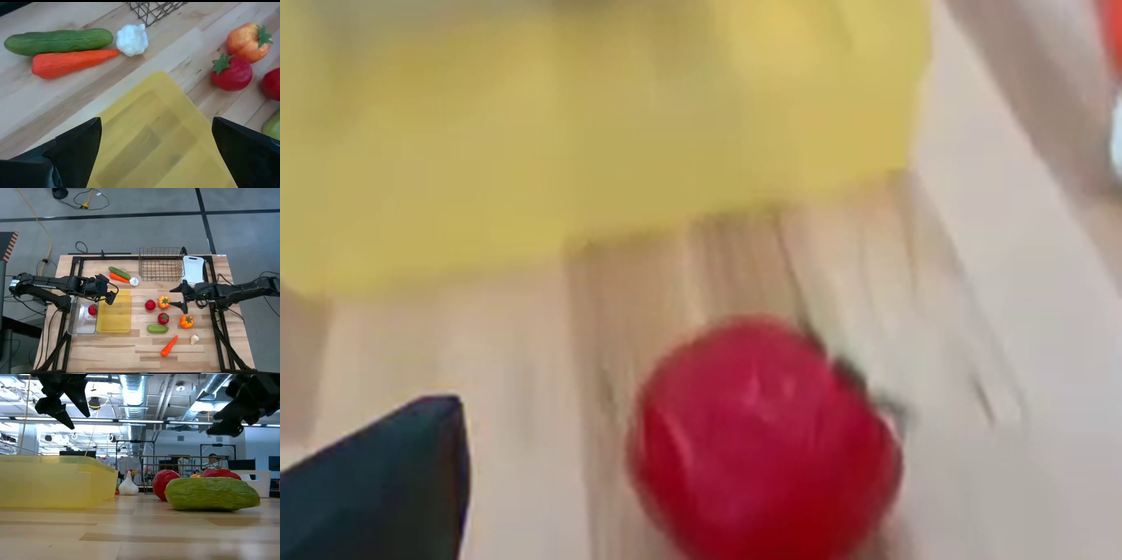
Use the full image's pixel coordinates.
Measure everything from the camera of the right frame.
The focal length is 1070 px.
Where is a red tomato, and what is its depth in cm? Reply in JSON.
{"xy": [763, 456], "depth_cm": 24.3}
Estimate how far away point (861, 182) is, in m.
0.382
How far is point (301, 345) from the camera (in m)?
0.361
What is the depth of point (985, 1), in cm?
45.3
